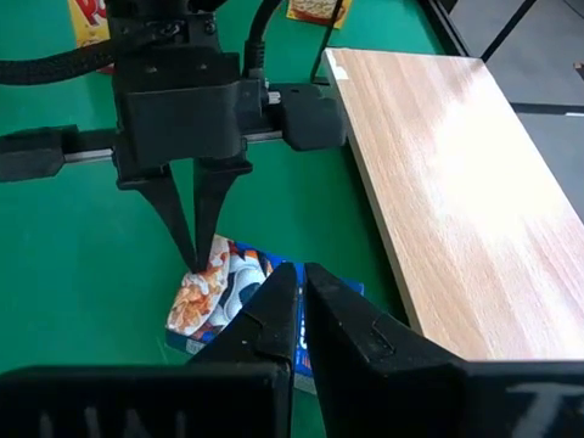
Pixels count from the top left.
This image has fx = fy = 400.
Query: the depth at pixel <552, 124>? No need to be exact.
Result: The range from the camera to pixel <552, 124> is 1947 mm.
Query: dist pixel <421, 219> to pixel <256, 280>? No need to be exact.
Result: Pixel <421, 219> and pixel <256, 280> sit about 147 mm from each other.
Query: How far off is pixel <471, 113> from whoever took this picture? No need to be exact.
Result: Pixel <471, 113> sits 410 mm from the camera.
Query: Can you tell if pixel <419, 169> is more than 150 mm away from the camera?
Result: yep
